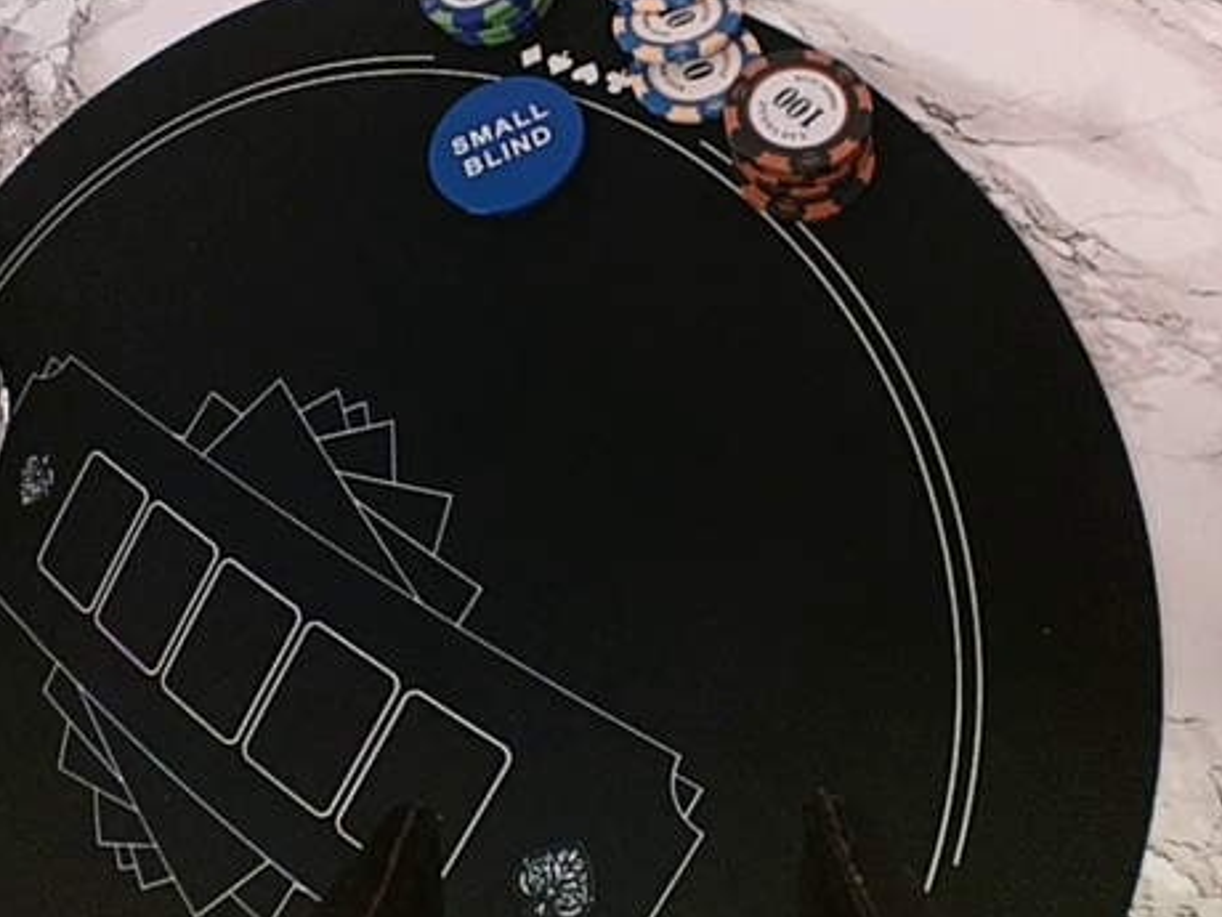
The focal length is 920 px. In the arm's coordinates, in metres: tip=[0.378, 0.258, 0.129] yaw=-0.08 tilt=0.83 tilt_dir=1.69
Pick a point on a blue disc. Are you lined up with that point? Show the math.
Blue disc: at (506, 147)
Spot straight below the gripper: (725, 776)
Offset right in the image ≈ -0.054 m
Offset up in the image ≈ 0.176 m
Image right, in the arm's axes = (cos(yaw), sin(yaw)) = (cos(-0.08), sin(-0.08)) = (0.997, -0.080)
Image up, in the arm's axes = (-sin(yaw), cos(yaw)) = (0.080, 0.997)
Move = offset right * image right + offset up * image up = -0.054 * (0.997, -0.080) + 0.176 * (0.080, 0.997) = (-0.040, 0.180) m
New position = tip + move = (0.378, 0.258) + (-0.040, 0.180) = (0.338, 0.438) m
Length of the move = sqrt((-0.040)^2 + 0.180^2) = 0.184 m
Lined up (within 0.02 m)? 0.184 >= 0.02, so no
